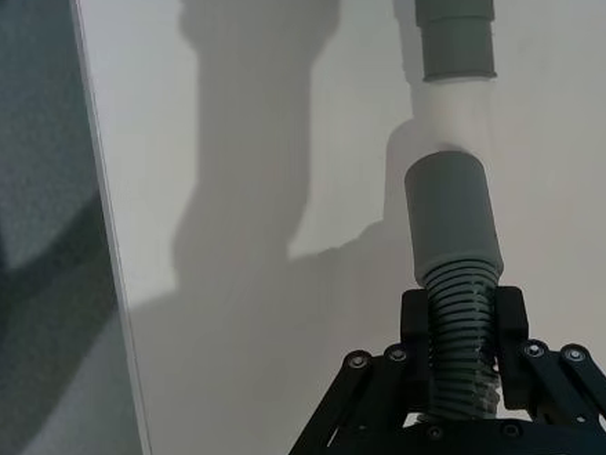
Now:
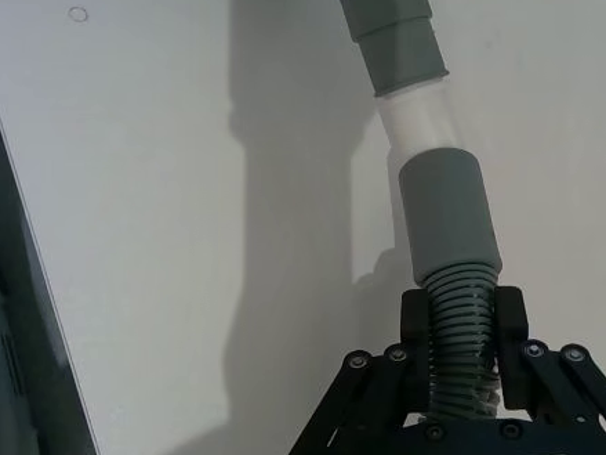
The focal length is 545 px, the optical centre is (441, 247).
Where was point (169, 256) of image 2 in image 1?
[197, 197]
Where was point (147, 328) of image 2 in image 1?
[170, 262]
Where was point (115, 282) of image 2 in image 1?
[145, 214]
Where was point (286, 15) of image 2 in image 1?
out of view
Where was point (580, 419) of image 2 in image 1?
on the gripper
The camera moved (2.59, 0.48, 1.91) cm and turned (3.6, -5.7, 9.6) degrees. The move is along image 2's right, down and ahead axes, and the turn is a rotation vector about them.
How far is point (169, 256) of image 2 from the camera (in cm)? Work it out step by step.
Same point in image 1: (197, 197)
Lens distortion: small
Corrected for the turn = (197, 197) rotated by (-3.6, 5.7, -9.6) degrees = (258, 268)
Disparity in x = 258 − 169 = 89 px
Pixels from centre = 258 − 441 = -183 px
Depth = (focal length × move right − pixels from centre × move ahead) / disparity = (545 × 2.59 − (-183) × 1.91) / 89 = (1411.55 − (-349.53)) / 89 = 1761.08 / 89 = 19.8 cm
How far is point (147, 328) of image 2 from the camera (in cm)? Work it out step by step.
Same point in image 1: (170, 262)
Lens distortion: small
Corrected for the turn = (170, 262) rotated by (-3.6, 5.7, -9.6) degrees = (242, 334)
Disparity in x = 242 − 147 = 95 px
Pixels from centre = 242 − 441 = -199 px
Depth = (focal length × move right − pixels from centre × move ahead) / disparity = (545 × 2.59 − (-199) × 1.91) / 95 = (1411.55 − (-380.09)) / 95 = 1791.64 / 95 = 18.9 cm
